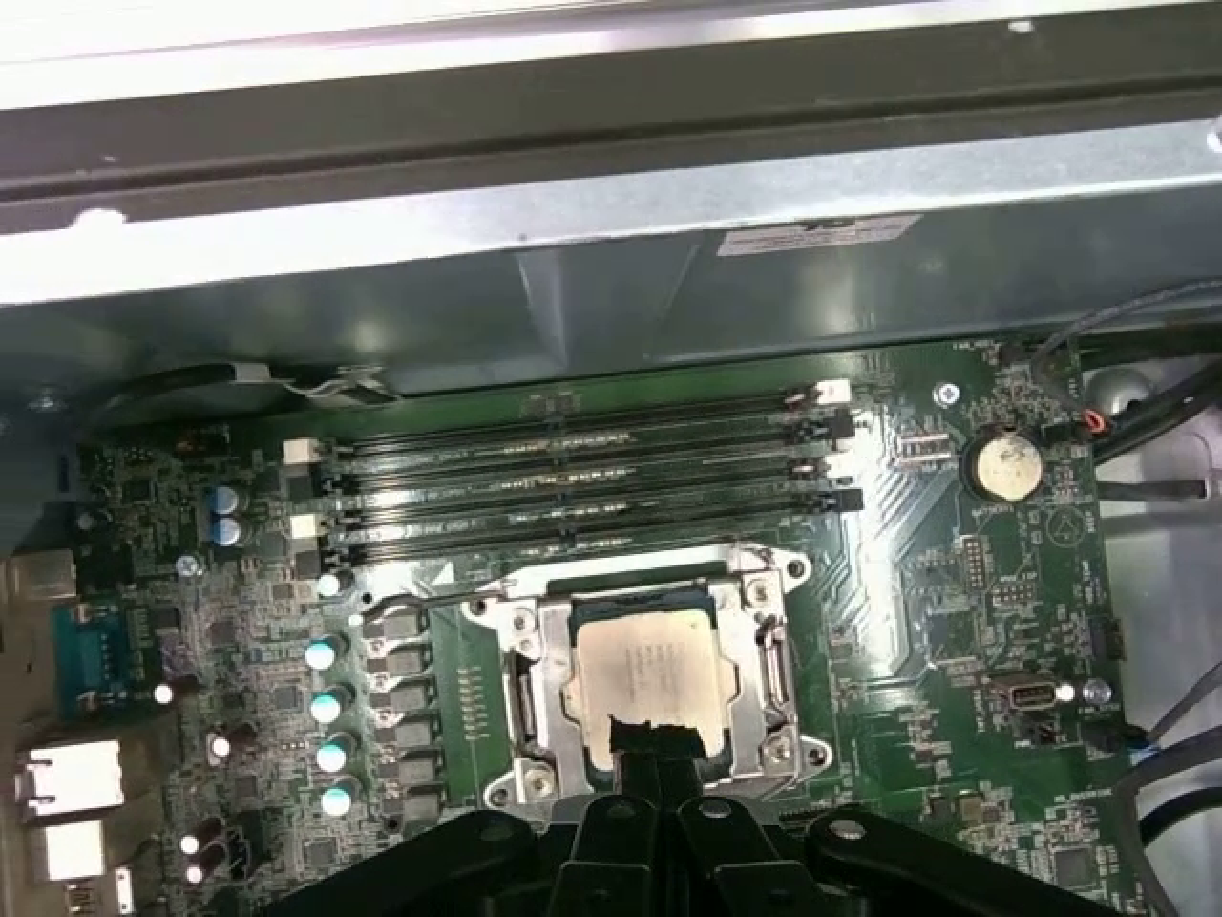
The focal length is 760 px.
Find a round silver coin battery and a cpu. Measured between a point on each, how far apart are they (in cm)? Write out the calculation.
Round silver coin battery: at (1003, 461), depth ≈ 22.3 cm
Cpu: at (652, 665), depth ≈ 21.6 cm
Gap in the image plane ≈ 12.0 cm
Depth gap = 22.3 - 21.6 = 0.7 cm
Distance = sqrt(gap in the image plane^2 + depth gap^2) = sqrt(12.0^2 + 0.7^2) = 12.0 cm
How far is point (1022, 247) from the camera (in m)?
0.137
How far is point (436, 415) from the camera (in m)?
0.223
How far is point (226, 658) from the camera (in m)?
0.221
